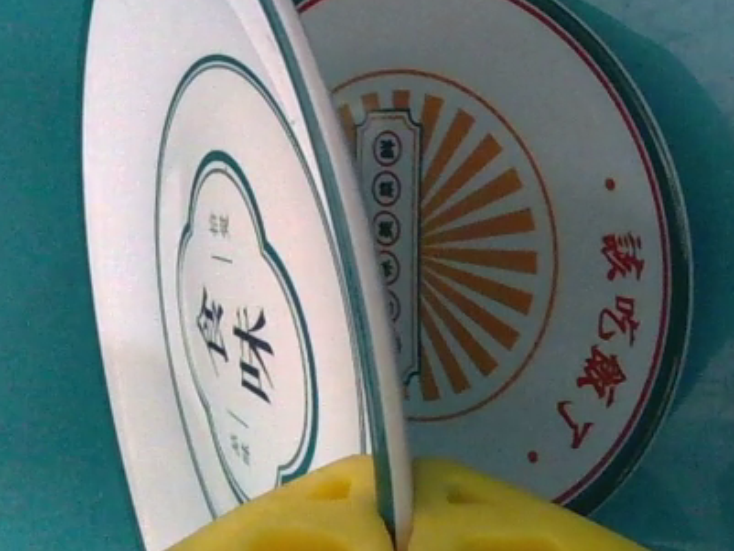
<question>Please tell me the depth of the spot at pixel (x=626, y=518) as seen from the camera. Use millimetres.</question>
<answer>215 mm.</answer>
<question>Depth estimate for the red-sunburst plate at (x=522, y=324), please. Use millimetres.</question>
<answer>202 mm.</answer>
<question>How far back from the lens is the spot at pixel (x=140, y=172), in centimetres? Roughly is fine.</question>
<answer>18 cm.</answer>
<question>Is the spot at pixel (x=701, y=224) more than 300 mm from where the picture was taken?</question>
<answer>Nope.</answer>
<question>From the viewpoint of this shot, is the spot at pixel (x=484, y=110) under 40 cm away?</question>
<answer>Yep.</answer>
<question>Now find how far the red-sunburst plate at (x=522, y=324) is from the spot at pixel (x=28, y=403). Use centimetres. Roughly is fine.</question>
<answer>18 cm.</answer>
